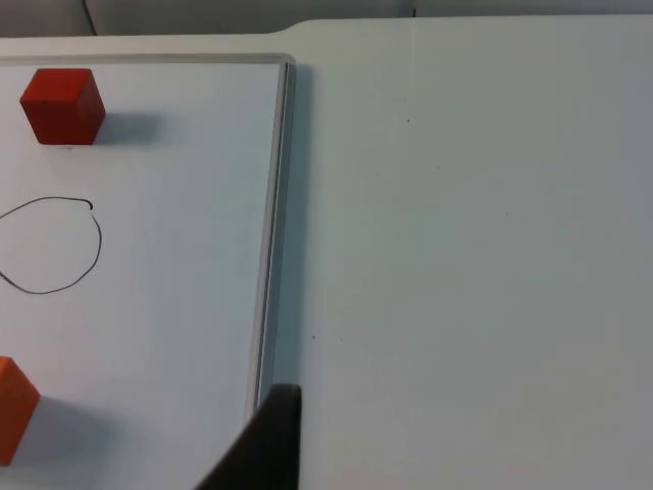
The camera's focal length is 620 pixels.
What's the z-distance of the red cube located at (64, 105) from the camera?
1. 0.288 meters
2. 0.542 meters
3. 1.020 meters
2.

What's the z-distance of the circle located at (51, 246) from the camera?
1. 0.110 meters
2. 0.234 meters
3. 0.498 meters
3.

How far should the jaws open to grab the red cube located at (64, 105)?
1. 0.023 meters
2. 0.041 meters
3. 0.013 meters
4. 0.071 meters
4.

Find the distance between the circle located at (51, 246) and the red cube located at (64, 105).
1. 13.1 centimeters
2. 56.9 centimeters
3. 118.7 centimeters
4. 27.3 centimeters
1.

